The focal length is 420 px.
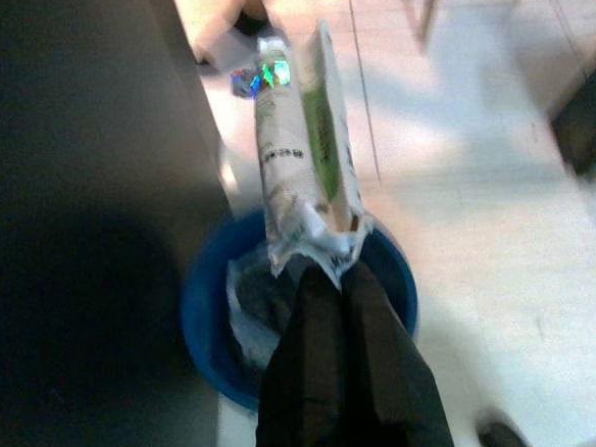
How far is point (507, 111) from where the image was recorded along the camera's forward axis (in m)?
0.944

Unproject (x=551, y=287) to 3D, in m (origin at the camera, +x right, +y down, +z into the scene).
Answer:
(0.471, 0.118, 0.766)

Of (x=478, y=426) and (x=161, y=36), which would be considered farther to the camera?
(x=478, y=426)

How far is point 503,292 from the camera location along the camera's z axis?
2.513 ft

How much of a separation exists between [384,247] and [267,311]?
0.182 meters

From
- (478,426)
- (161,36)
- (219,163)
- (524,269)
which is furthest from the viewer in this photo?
(219,163)

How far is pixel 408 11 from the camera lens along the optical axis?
3.577ft

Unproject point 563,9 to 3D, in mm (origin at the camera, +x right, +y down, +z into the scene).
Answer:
(690, -555, 1079)

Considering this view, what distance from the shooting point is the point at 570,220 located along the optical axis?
82.6 centimetres

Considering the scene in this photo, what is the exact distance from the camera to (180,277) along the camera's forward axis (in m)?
0.544

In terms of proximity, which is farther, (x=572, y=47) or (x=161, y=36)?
(x=572, y=47)

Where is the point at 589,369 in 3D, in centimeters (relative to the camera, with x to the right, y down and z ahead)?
(49.7, 25.0, 69.9)

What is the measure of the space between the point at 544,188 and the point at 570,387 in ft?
1.284

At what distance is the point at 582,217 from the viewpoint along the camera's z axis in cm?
82.8

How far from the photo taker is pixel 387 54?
3.375ft

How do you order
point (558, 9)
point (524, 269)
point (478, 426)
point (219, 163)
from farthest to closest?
point (558, 9)
point (219, 163)
point (524, 269)
point (478, 426)

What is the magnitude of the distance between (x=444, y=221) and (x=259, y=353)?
46.2 centimetres

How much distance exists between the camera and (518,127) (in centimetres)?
92.5

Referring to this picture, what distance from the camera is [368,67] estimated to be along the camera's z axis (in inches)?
39.80

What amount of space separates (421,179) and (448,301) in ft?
0.869

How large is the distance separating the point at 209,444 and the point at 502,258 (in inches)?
24.30

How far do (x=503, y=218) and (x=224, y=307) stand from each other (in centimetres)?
58.2

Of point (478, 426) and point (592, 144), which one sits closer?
point (478, 426)
